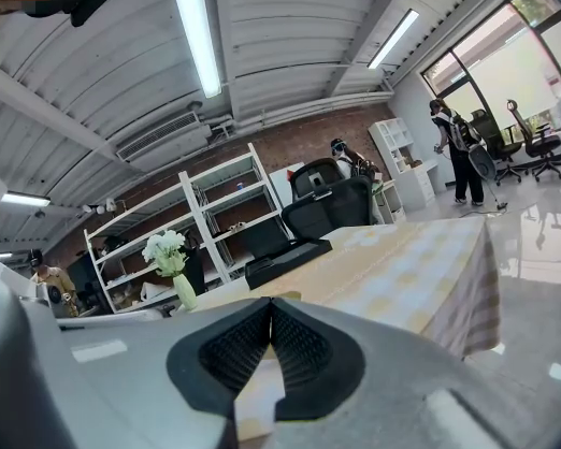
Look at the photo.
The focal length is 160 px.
Of the surface at (412, 284) and the surface at (326, 75), which is a longer way from the camera?
The surface at (326, 75) sits farther back.
Which is closer to the camera if you compare the surface at (324, 228) and the surface at (346, 287)?
The nearer one is the surface at (346, 287).
What depth does the camera see the surface at (197, 83) at (metres)? Round it.
Its depth is about 1.5 m.
Estimate the distance from the camera to the surface at (185, 116). [metres] Round it.
1.7 m from the camera.
Give me the direct distance from the surface at (324, 228) to the surface at (346, 287). [metres] Round it.
Somewhere around 0.6 m.
